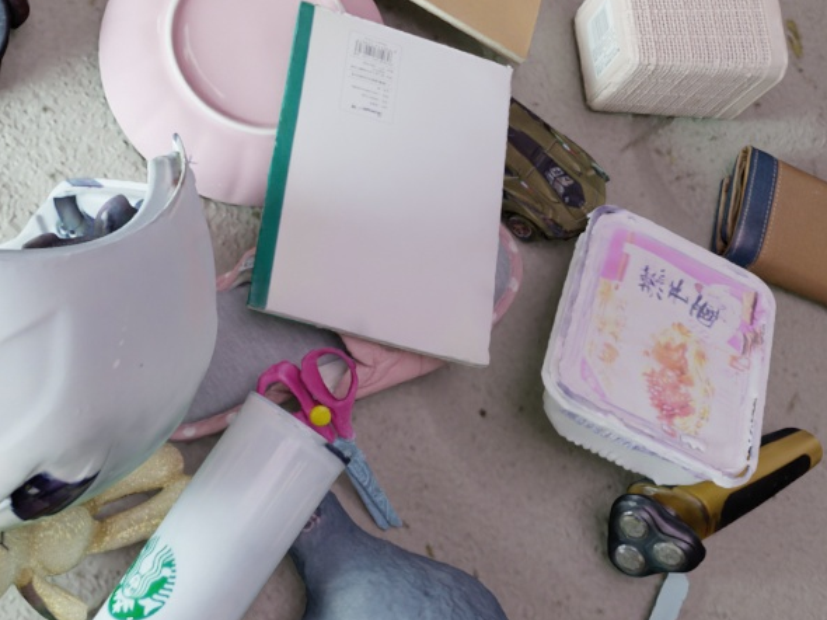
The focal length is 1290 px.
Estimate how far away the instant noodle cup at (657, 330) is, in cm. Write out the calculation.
Edges: (657, 225), (657, 484)
Physical size across the line of sight ≈ 16.1 cm
Apparent size = 484 - 225 = 259 px
Depth = focal length · physical size / apparent size = 1290 · 16.1 / 259 = 80.2 cm
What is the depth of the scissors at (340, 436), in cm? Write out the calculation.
Edges: (263, 372), (401, 526)
Physical size across the line of sight ≈ 12.1 cm
Apparent size = √((401 - 263)² + (526 - 372)²) = 207 px
Depth = focal length · physical size / apparent size = 1290 · 12.1 / 207 = 75.4 cm
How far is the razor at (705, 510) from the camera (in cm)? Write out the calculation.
Edges: (606, 539), (821, 460)
Physical size across the line of sight ≈ 14.5 cm
Apparent size = √((821 - 606)² + (539 - 460)²) = 229 px
Depth = focal length · physical size / apparent size = 1290 · 14.5 / 229 = 81.7 cm
